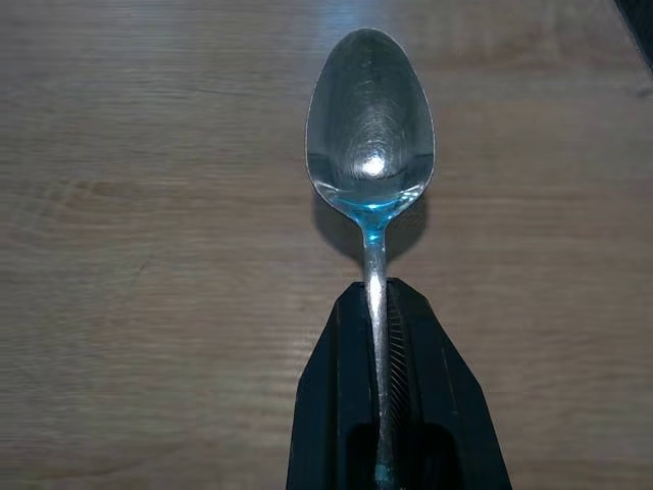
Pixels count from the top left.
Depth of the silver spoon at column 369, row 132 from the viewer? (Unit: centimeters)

About 12.1 centimeters from the camera.

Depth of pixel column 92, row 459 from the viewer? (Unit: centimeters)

About 10.3 centimeters from the camera.

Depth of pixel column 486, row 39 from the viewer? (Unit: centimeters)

About 17.7 centimeters from the camera.

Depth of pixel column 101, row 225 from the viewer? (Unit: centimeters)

About 13.7 centimeters from the camera.

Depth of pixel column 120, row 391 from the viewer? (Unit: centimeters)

About 11.1 centimeters from the camera.

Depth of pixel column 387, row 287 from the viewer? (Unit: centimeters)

About 10.0 centimeters from the camera.

